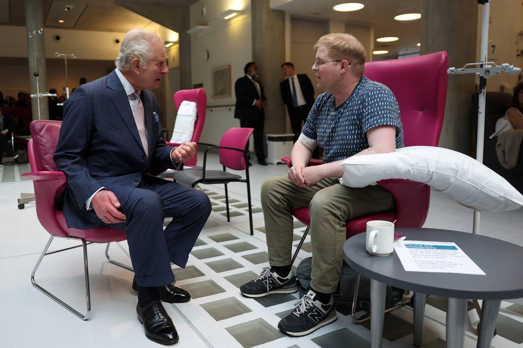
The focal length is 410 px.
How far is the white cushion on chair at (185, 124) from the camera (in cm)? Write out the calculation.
Opposite edges: (190, 101), (179, 143)
Real size ≈ 39.8 cm
Size in the image = √((190 - 179)² + (143 - 101)²) = 43 px
Depth = focal length · real size / size in the image = 410 · 39.8 / 43 = 379.5 cm
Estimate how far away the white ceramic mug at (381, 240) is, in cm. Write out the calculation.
Opposite edges: (380, 220), (380, 256)
Real size ≈ 10.7 cm
Size in the image = 256 - 220 = 36 px
Depth = focal length · real size / size in the image = 410 · 10.7 / 36 = 121.9 cm
